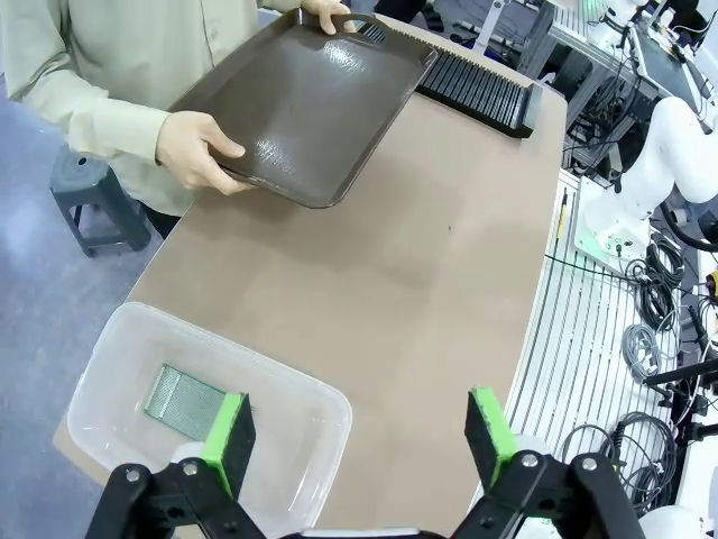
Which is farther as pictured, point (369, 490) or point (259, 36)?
point (259, 36)

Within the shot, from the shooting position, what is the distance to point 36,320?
1.260m

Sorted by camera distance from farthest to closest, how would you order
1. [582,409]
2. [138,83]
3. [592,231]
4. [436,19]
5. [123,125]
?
[436,19], [592,231], [582,409], [138,83], [123,125]

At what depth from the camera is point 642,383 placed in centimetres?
77.2

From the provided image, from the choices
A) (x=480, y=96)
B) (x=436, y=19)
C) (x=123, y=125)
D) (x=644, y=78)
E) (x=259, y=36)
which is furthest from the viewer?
(x=436, y=19)

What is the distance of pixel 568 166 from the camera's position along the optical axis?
1.842 m

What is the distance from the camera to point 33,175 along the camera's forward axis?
1497 mm

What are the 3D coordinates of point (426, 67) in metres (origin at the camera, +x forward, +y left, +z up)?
(0.578, -0.106, 0.326)

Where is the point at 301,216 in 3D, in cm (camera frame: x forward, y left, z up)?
(65.0, 9.6, 9.5)

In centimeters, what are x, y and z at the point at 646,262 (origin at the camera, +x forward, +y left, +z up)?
(88.1, -75.5, 3.2)

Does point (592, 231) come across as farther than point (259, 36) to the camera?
Yes

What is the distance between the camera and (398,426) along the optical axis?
21.31 inches

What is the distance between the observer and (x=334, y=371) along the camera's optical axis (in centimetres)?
55.9

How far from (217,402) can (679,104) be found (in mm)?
1019

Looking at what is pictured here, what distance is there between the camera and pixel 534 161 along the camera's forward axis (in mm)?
786

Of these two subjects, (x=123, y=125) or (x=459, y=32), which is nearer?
(x=123, y=125)

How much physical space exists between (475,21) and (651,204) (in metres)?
2.407

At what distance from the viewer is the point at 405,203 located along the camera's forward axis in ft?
2.259

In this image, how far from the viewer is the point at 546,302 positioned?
0.813 m

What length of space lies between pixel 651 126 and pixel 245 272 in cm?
88.4

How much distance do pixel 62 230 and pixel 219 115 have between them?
1433mm

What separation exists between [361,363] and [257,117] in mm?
373

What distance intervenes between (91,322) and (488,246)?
55.72 inches
